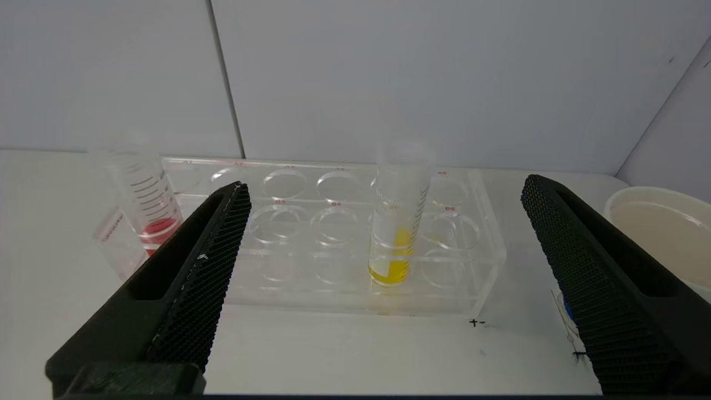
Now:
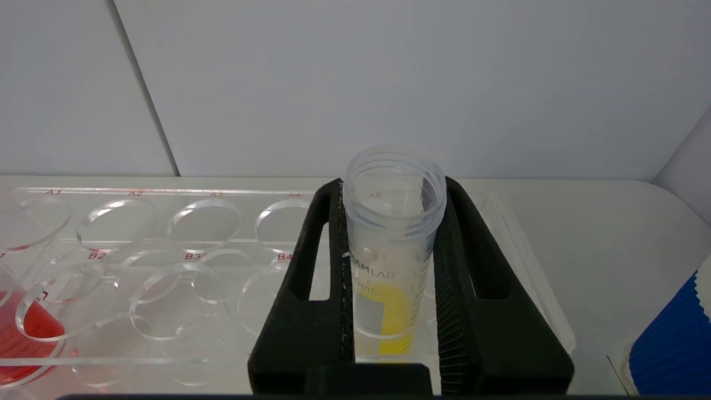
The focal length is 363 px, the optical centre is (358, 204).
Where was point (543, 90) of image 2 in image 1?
[523, 101]
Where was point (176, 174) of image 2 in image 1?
[243, 157]
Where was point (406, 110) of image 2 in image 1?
[419, 113]
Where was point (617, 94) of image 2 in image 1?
[581, 106]
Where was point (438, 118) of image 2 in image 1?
[443, 120]
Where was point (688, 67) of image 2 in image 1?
[633, 87]
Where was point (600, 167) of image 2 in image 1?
[572, 162]
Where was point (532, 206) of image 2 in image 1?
[514, 190]
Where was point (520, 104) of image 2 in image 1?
[505, 111]
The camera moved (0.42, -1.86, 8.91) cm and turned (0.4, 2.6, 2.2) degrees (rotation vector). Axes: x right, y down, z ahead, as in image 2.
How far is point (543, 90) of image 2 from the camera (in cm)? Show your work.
Match in image 1: (523, 101)
Lens distortion: small
With the camera's turn undone = (523, 101) rotated by (-0.4, -2.6, -2.2) degrees = (499, 100)
Parallax in x = 499 - 543 = -44 px
Pixels from centre = 499 - 358 = 141 px
Depth = (focal length * move right - pixels from centre * move ahead) / parallax = (363 * 0.42 - 141 * 8.91) / (-44) = (152.46 - 1256.31) / (-44) = -1103.85 / (-44) = 25.1 cm
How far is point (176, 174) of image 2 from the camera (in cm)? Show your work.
Match in image 1: (243, 157)
Lens distortion: small
With the camera's turn undone = (243, 157) rotated by (-0.4, -2.6, -2.2) degrees = (223, 164)
Parallax in x = 223 - 176 = 47 px
Pixels from centre = 223 - 358 = -135 px
Depth = (focal length * move right - pixels from centre * move ahead) / parallax = (363 * 0.42 - (-135) * 8.91) / 47 = (152.46 - (-1202.85)) / 47 = 1355.31 / 47 = 28.8 cm
